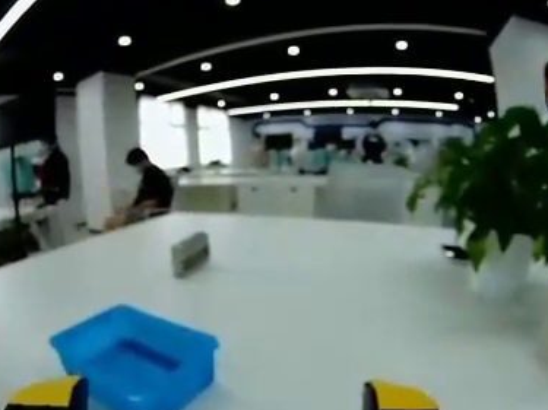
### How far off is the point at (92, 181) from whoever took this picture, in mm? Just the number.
3555

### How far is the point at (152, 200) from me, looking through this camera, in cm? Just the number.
266.2

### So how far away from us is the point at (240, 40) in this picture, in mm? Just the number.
3508

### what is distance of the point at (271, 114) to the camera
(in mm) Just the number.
5779

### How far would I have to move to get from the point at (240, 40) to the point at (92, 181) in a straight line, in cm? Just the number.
265.8

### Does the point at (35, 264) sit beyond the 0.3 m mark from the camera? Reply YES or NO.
YES

